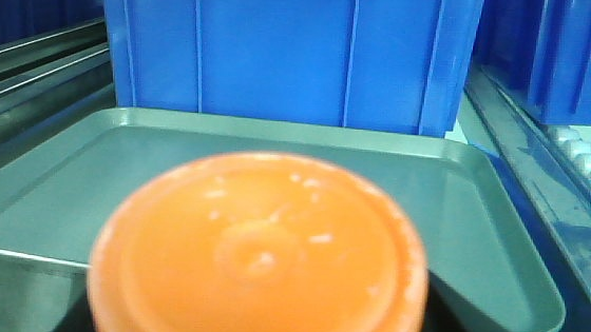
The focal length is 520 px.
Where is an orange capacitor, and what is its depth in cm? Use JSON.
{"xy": [259, 287], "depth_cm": 7.6}
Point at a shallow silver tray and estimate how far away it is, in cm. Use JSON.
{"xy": [41, 197], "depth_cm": 37.1}
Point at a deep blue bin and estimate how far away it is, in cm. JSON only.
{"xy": [285, 31], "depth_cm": 45.1}
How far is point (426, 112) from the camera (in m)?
0.455
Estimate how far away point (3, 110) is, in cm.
47.8
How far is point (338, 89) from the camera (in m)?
0.465
